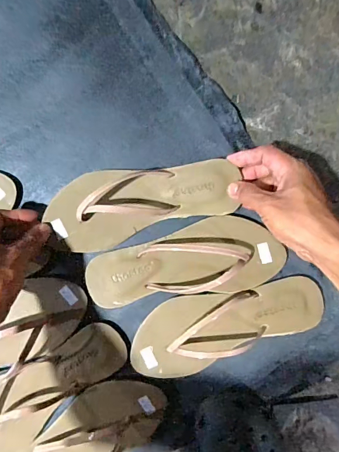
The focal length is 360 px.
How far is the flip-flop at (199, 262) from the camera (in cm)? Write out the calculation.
Edge pixels: (85, 277), (286, 249)
True span ≈ 24.2 cm
Span in the image = √((286 - 85)² + (277 - 249)²) = 203 px
Distance = focal length · true span / span in the image = 360 · 24.2 / 203 = 42.9 cm
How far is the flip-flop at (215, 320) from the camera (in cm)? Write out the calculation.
Edge pixels: (130, 359), (319, 286)
True span ≈ 24.5 cm
Span in the image = √((319 - 130)² + (359 - 286)²) = 203 px
Distance = focal length · true span / span in the image = 360 · 24.5 / 203 = 43.4 cm
